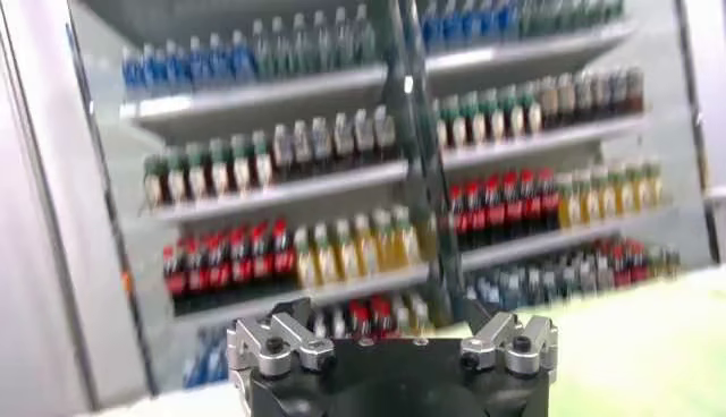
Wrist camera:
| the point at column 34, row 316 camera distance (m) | 1.363 |
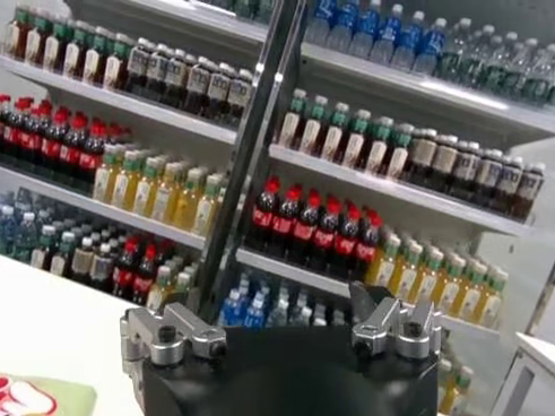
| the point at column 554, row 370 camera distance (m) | 0.922 |
